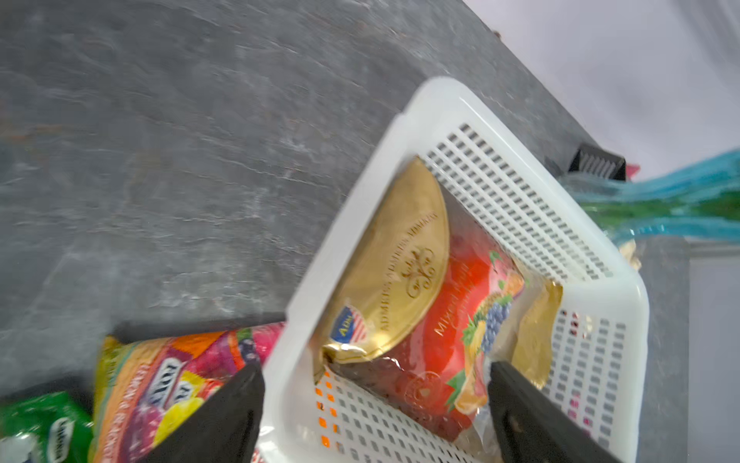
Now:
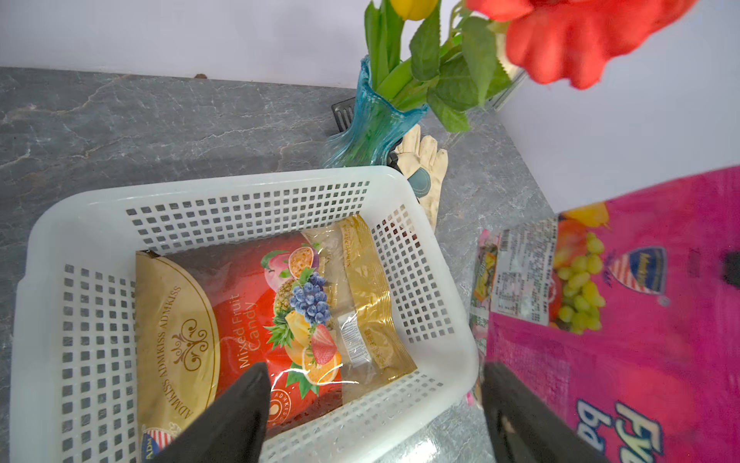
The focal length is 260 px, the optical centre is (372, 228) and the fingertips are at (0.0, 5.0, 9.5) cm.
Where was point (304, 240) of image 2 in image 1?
[514, 265]
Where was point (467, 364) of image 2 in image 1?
out of view
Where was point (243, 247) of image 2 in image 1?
[477, 225]
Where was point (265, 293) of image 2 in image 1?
[483, 286]
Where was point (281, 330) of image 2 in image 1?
[471, 329]
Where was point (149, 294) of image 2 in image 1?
[410, 200]
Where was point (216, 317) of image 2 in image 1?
[447, 269]
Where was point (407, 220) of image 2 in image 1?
[616, 342]
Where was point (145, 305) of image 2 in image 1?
[402, 202]
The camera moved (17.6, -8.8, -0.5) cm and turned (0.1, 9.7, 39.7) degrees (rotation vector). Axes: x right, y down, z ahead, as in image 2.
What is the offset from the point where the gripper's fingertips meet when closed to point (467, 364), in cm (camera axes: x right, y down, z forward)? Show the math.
Match in image 1: out of view, so can't triangulate
Depth by eye ≈ 28.3 cm
Right of the camera ≈ 10.3 cm
Down from the camera ≈ 13.9 cm
Offset = (right, down, depth) - fingertips = (10.3, 13.9, 28.3) - (0.0, 5.0, 9.5) = (10.3, 8.9, 18.8) cm
Between the fingers? no
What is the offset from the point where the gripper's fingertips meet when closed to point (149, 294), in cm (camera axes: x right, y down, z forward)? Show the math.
Match in image 1: (410, 200)
Lens distortion: small
With the camera's turn undone = (410, 200) rotated by (-0.1, -9.7, -39.7) degrees = (343, 197)
Disparity in x = 343 - 149 = 194 px
Pixels from centre = 343 - 372 = -29 px
Depth = (focal length × move right - pixels from centre × move ahead) / disparity = (260 × 17.6 - (-29) × (-0.5)) / 194 = (4576 - 14.5) / 194 = 4561.5 / 194 = 23.5 cm
Right of the camera ≈ -20.2 cm
Down from the camera ≈ 5.7 cm
Offset = (right, down, depth) - fingertips = (-20.2, 5.7, 23.5) - (0.0, 5.0, 9.5) = (-20.2, 0.7, 14.0) cm
Between the fingers? no
